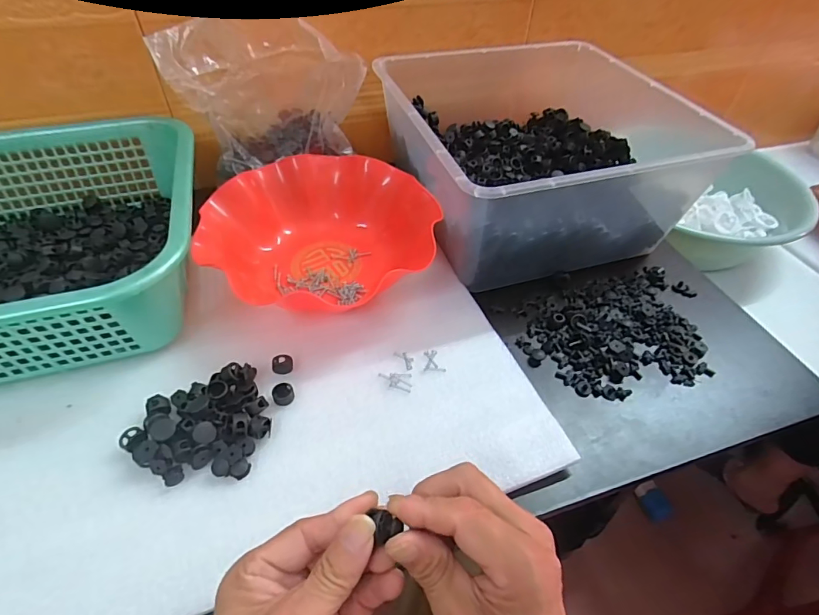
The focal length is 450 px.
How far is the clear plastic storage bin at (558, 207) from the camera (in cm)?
53.1
